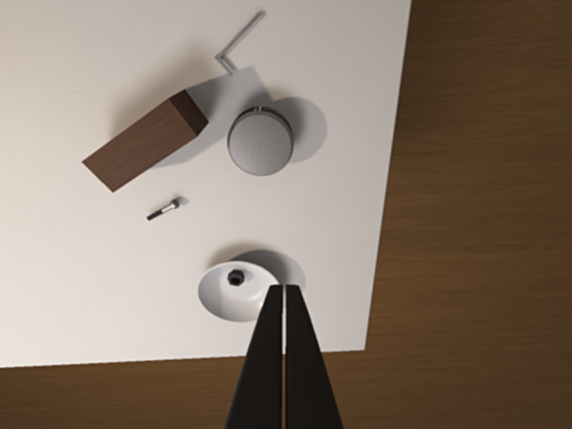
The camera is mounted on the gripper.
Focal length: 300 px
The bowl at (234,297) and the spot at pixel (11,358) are 52.5 centimeters apart.
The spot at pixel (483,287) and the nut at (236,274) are 162.4 centimeters apart.
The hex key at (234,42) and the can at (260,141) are 11.4 centimeters apart.
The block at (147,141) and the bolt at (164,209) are 13.4 centimeters apart.
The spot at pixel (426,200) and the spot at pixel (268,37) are 119.1 centimeters apart.
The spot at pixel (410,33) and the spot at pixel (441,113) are 31.1 centimeters apart.
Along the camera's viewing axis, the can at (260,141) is 37.5 centimeters out.
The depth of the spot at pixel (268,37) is 34.9 centimeters.
